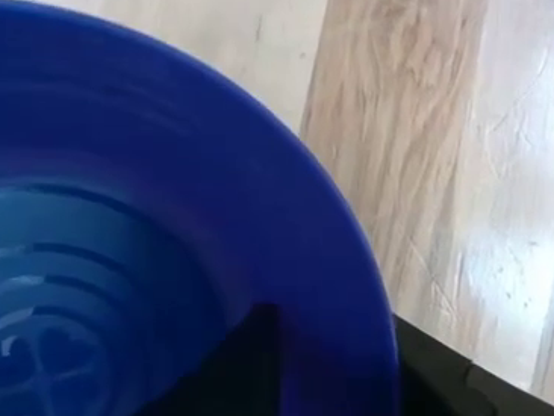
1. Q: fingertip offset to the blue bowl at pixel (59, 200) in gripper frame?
The blue bowl at pixel (59, 200) is 56 millimeters to the left, 28 millimeters up and 4 millimeters forward.
